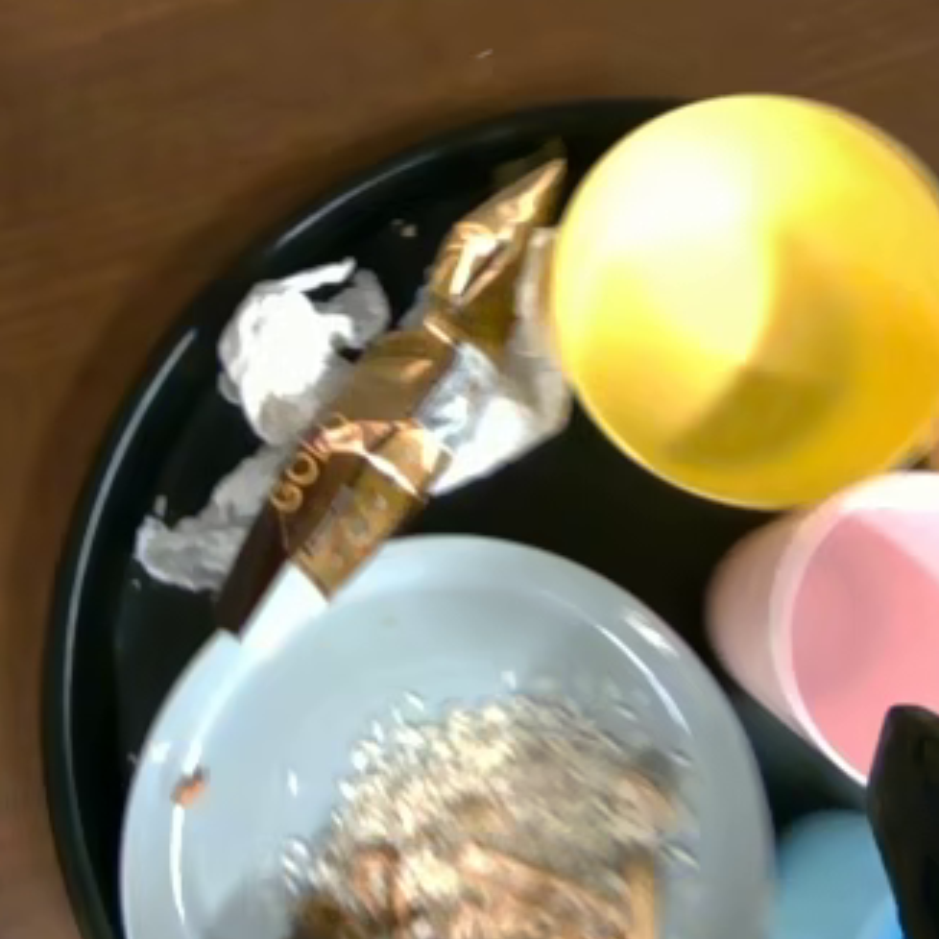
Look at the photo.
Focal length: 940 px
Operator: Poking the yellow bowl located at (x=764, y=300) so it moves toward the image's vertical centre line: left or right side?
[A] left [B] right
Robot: [B]
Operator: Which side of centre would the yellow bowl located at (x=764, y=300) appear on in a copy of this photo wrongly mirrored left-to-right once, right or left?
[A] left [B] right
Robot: [A]
